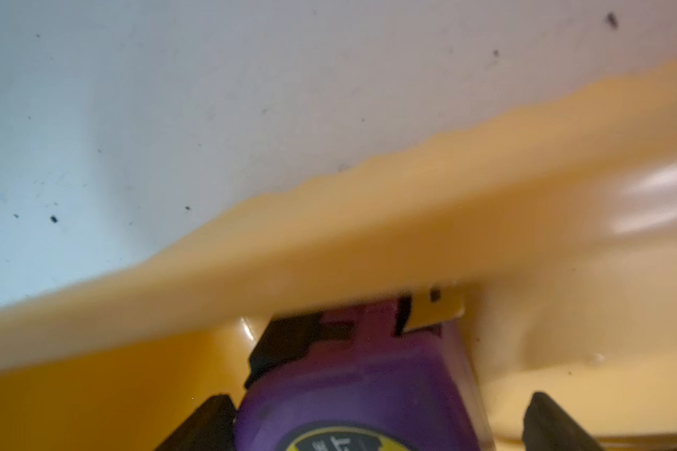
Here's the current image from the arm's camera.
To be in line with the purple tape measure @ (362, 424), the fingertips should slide 0.004 metres to the left.
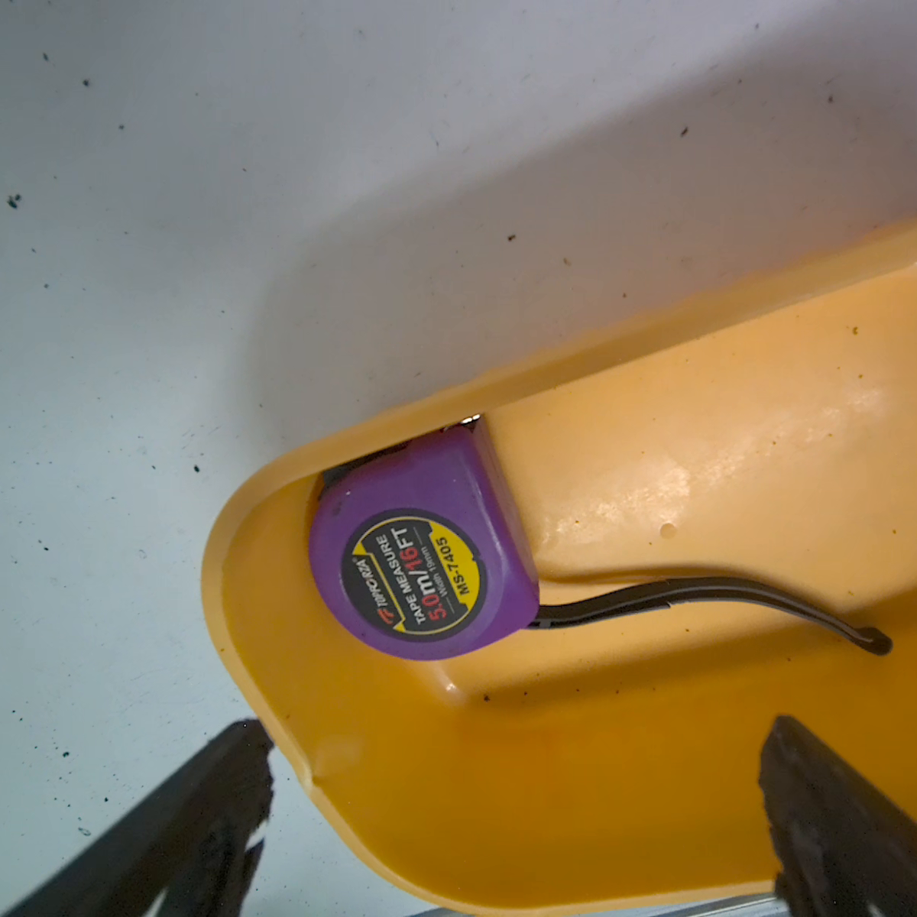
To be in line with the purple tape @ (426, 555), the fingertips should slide 0.028 metres to the left.
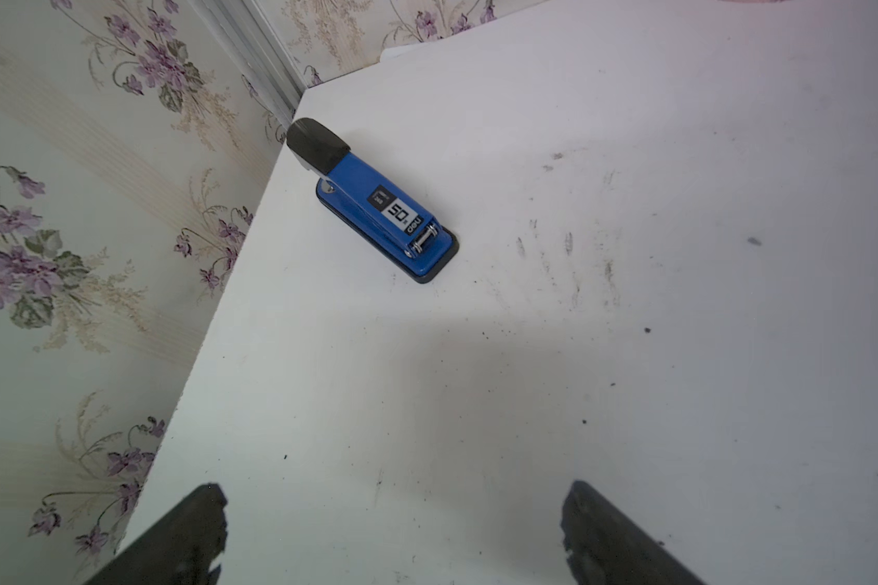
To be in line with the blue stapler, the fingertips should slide 0.011 metres to the left.
